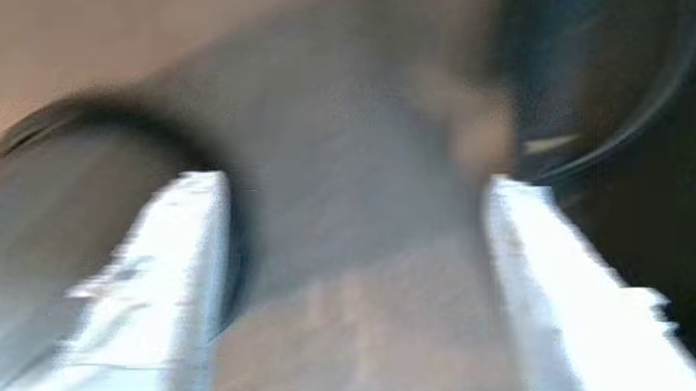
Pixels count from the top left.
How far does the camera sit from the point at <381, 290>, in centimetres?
53.5 centimetres
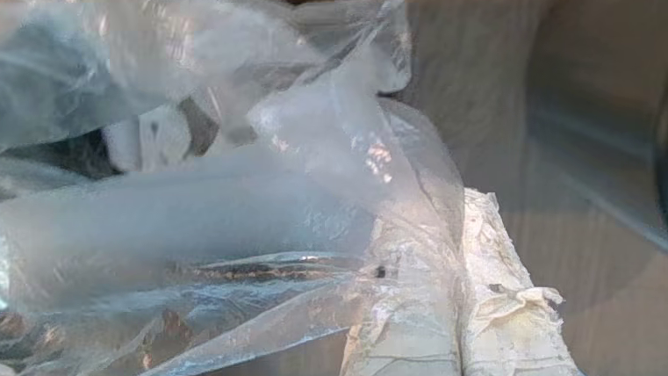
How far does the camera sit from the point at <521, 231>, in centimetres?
59.4 centimetres
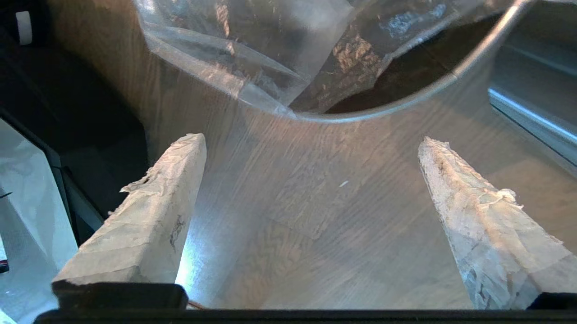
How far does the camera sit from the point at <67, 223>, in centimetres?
41.6 centimetres
